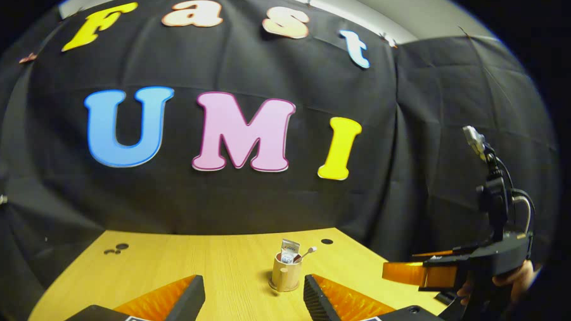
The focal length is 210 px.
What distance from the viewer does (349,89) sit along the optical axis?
0.838 metres

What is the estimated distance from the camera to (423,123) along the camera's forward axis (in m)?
0.832

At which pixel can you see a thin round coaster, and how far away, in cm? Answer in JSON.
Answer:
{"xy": [274, 287], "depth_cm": 44.5}

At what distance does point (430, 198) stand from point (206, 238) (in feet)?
3.389

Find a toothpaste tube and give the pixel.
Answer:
[288,249]

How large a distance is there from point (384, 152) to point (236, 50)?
0.858 m

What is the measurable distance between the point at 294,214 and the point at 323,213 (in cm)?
15.3

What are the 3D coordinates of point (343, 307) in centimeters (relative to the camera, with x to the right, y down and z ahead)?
(3.5, 8.4, 7.7)

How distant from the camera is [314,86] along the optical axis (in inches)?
30.51

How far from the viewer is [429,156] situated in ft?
2.649

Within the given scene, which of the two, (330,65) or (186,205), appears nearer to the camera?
(186,205)

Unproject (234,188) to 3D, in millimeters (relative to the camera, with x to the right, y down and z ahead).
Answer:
(-186, 115, 722)

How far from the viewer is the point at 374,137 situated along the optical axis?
928 millimetres

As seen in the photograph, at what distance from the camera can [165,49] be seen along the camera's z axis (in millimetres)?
539

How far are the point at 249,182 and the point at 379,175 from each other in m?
0.679

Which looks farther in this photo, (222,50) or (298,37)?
(298,37)

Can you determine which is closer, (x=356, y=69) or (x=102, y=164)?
(x=102, y=164)

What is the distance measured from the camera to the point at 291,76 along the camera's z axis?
2.420 ft

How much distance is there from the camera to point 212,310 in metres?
0.315
